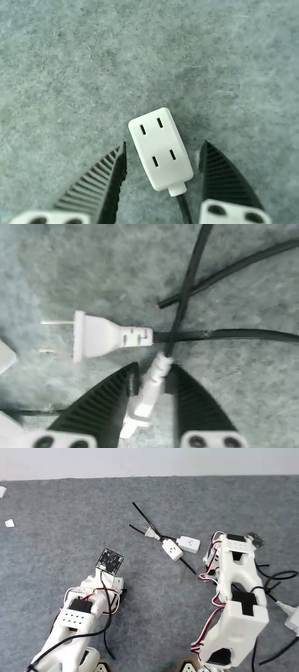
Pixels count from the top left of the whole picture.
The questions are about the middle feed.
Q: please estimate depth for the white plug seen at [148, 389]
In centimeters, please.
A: Approx. 11.3 centimeters.
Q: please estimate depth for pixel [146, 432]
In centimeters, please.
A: Approx. 14.5 centimeters.
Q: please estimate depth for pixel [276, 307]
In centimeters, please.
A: Approx. 10.4 centimeters.
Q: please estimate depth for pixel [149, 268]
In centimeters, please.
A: Approx. 9.7 centimeters.
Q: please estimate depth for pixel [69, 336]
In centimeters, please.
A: Approx. 11.5 centimeters.
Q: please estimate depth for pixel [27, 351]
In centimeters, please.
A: Approx. 12.1 centimeters.
